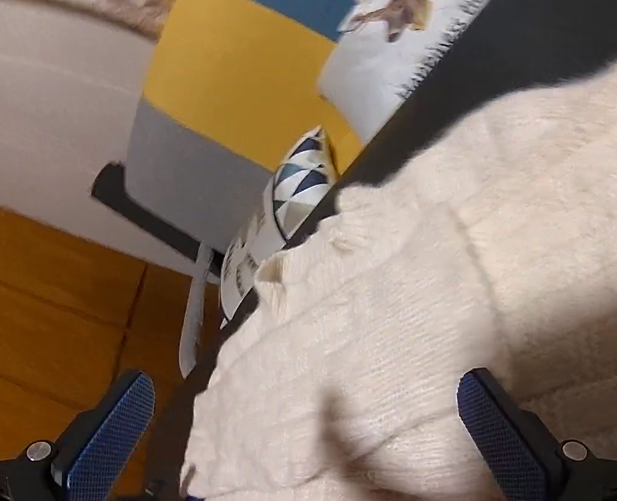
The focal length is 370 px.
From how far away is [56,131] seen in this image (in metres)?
1.125

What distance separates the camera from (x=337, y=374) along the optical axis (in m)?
0.191

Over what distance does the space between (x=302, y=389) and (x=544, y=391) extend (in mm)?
151

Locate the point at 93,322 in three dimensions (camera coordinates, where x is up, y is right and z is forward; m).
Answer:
(-0.288, -0.879, 1.303)

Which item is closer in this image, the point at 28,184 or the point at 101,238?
the point at 28,184

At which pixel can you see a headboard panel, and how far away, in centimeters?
(249, 40), 74.0 centimeters

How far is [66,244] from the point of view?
144.1 centimetres

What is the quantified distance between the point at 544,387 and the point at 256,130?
895mm

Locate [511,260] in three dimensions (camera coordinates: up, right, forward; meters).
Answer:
(-0.003, 0.078, 0.126)

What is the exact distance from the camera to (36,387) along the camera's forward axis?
3.263 feet

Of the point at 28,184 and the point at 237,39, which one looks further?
the point at 28,184

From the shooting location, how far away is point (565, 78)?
0.446ft

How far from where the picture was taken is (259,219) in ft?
2.776

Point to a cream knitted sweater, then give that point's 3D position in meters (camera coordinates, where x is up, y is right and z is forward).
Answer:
[490,286], at (-0.013, 0.071, 0.131)

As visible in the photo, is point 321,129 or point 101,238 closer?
point 321,129

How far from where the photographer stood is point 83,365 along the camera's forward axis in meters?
1.166

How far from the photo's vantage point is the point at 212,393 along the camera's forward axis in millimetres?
362

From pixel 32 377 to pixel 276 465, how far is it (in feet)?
4.307

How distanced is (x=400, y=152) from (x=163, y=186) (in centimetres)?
96.7
